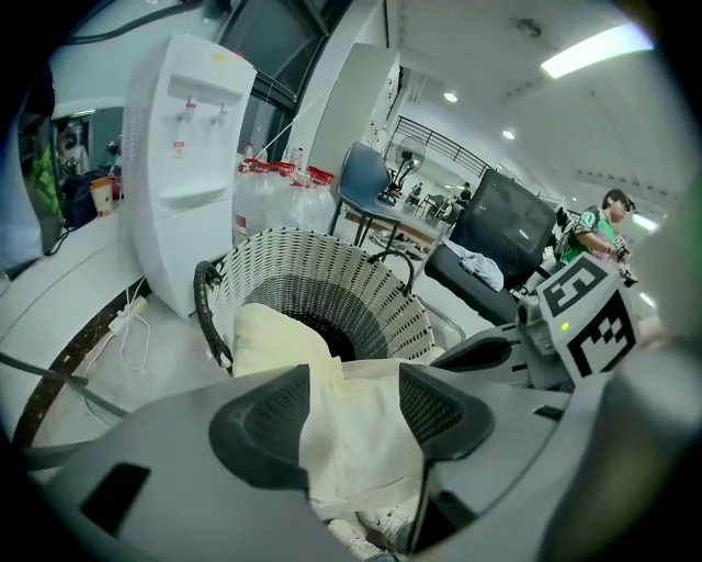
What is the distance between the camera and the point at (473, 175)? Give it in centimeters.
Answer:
461.9 cm.
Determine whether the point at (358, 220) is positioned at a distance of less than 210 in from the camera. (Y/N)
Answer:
Y.
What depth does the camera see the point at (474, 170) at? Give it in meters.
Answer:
4.566 m.
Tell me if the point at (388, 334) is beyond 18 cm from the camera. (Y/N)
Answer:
Y.
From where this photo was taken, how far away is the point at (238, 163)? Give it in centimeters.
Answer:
75.9 cm.
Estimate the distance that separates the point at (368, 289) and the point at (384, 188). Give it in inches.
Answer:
44.6 in.
